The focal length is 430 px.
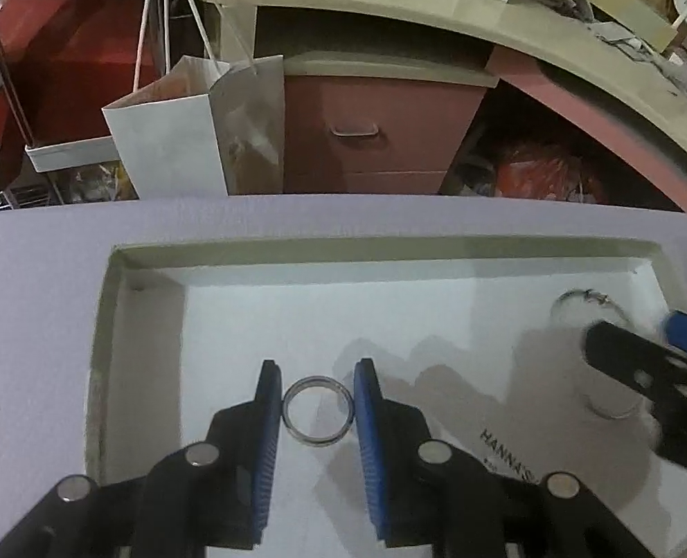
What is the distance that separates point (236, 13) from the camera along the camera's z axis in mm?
362

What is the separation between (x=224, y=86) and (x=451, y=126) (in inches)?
14.46

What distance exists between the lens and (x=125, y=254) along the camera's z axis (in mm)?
149

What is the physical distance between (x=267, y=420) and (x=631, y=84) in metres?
0.663

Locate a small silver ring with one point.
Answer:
(318, 419)

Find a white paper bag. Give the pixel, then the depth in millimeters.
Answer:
(195, 130), 380 millimeters

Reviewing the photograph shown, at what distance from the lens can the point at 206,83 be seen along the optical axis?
39.3 cm

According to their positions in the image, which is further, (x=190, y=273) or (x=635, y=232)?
(x=635, y=232)

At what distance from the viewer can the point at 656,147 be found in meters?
0.497

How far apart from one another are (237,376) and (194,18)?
350mm

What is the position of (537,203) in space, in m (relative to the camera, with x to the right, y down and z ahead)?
(0.122, -0.046, 0.244)

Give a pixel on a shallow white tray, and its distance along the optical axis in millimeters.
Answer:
[105, 345], 131 millimeters

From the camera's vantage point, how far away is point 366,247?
0.179m

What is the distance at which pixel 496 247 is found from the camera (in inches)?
7.65

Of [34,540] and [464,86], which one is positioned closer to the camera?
[34,540]

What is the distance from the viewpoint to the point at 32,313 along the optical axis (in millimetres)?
150

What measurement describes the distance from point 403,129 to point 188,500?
60.2 cm

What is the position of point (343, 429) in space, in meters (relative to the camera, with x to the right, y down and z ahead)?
(0.000, 0.057, 0.154)

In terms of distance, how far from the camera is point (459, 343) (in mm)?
182

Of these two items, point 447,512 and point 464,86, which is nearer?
point 447,512
